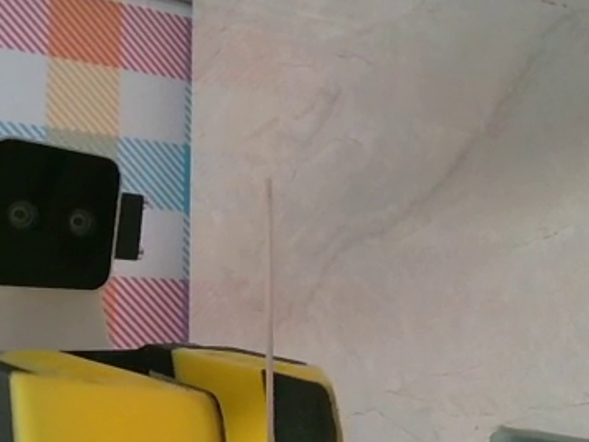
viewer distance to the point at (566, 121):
31.9 centimeters
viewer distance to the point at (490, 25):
37.1 centimeters
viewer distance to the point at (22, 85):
76.6 centimeters
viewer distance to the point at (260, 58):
63.2 centimeters
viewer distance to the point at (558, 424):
30.3 centimeters
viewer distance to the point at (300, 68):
56.2 centimeters
